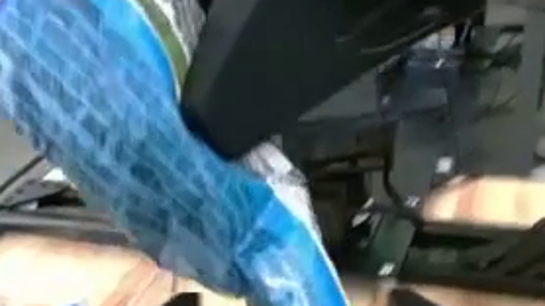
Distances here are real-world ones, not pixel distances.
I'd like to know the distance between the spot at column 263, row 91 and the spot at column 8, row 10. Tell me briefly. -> That's roughly 38 mm.
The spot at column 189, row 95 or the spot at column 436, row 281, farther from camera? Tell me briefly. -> The spot at column 436, row 281, it's more distant.
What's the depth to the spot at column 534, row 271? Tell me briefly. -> It's 476 mm away.
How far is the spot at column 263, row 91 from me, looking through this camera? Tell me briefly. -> Roughly 99 mm from the viewpoint.
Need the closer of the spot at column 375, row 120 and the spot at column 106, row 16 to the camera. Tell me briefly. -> Going with the spot at column 106, row 16.
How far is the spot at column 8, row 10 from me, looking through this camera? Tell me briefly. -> About 82 mm.
